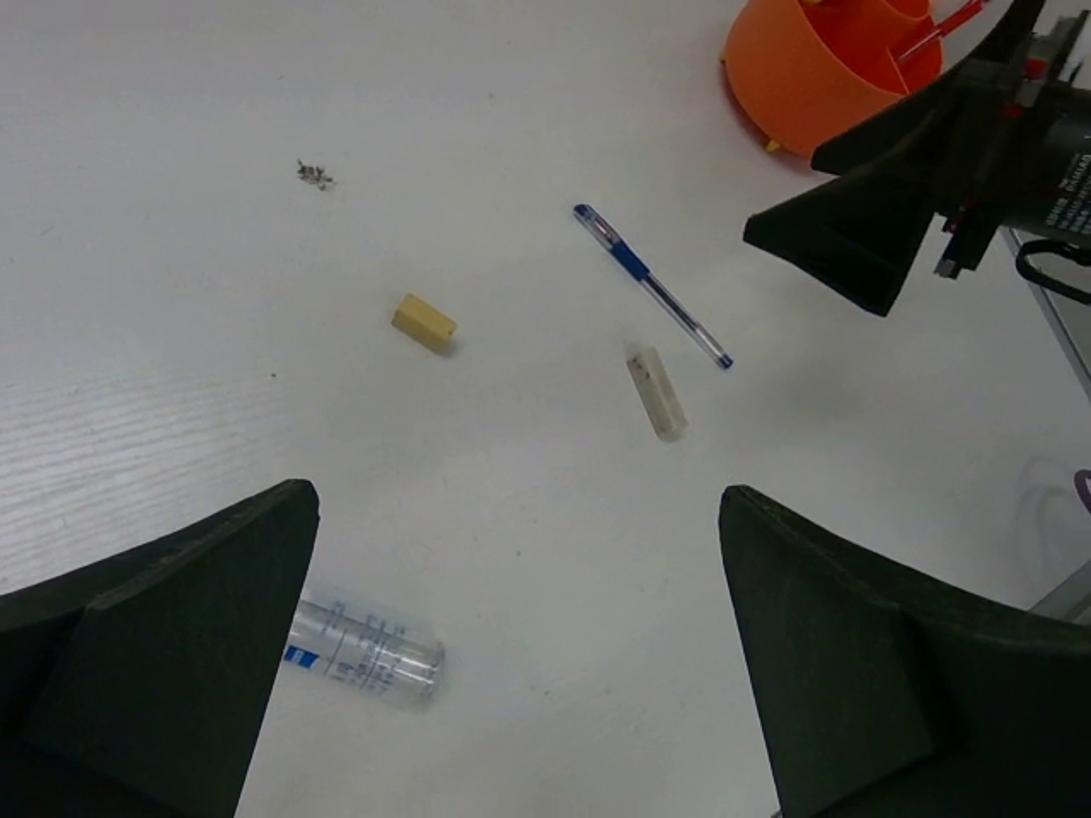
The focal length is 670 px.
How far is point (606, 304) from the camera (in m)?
0.433
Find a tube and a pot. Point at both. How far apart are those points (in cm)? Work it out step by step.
Tube: pixel (363, 646), depth: about 29.4 cm
Pot: pixel (802, 77), depth: about 47.0 cm
Gap in the image plane: about 43.4 cm
Depth gap = 47.0 - 29.4 = 17.6 cm
Distance = sqrt(gap in the image plane^2 + depth gap^2) = sqrt(43.4^2 + 17.6^2) = 46.8 cm
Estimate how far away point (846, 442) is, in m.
0.479
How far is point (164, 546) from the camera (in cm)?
10.2
